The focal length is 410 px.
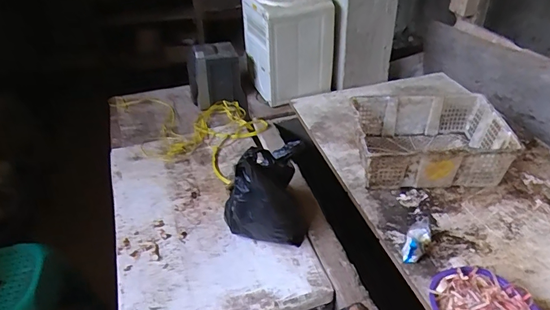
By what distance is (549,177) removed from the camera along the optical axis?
1.338 meters

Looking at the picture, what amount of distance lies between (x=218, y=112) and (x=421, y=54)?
113.5cm

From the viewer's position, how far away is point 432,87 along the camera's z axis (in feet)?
5.994

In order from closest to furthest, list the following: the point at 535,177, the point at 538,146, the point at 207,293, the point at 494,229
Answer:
the point at 207,293, the point at 494,229, the point at 535,177, the point at 538,146

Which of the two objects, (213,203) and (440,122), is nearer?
(213,203)

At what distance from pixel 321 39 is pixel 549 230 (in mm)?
1014

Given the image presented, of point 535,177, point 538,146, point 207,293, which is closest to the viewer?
point 207,293

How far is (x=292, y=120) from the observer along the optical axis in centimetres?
168.2

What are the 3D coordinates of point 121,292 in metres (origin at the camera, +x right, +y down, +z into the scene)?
(-0.393, 0.351, 1.048)

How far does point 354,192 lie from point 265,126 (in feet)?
1.639

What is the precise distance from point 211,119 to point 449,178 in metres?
0.898

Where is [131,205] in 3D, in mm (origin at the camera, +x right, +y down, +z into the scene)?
(-471, 165, 1353)

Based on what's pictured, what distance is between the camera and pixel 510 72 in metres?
1.583

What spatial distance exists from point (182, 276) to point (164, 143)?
2.050 ft

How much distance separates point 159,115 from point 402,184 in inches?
39.82

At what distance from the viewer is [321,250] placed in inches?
45.48

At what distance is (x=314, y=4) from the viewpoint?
1.634 metres

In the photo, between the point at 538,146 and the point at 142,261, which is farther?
the point at 538,146

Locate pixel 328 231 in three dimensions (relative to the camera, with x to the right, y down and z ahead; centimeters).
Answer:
(15.9, 22.8, 122.7)

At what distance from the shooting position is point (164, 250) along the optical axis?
3.788 ft

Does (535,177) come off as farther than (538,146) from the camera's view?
No

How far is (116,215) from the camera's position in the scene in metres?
1.282

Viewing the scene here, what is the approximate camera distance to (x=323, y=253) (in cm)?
114.8
